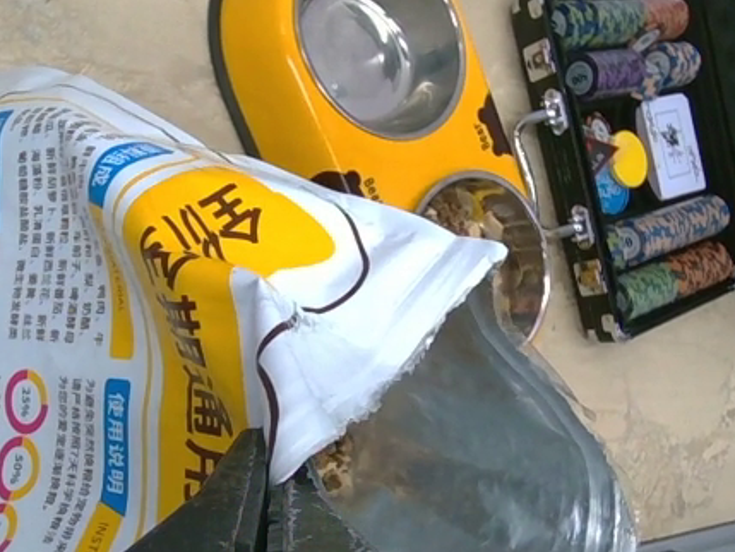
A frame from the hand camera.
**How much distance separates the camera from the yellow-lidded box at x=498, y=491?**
no yellow-lidded box in view

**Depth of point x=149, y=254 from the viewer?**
16.7 centimeters

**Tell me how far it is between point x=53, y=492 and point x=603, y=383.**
55.5 centimeters

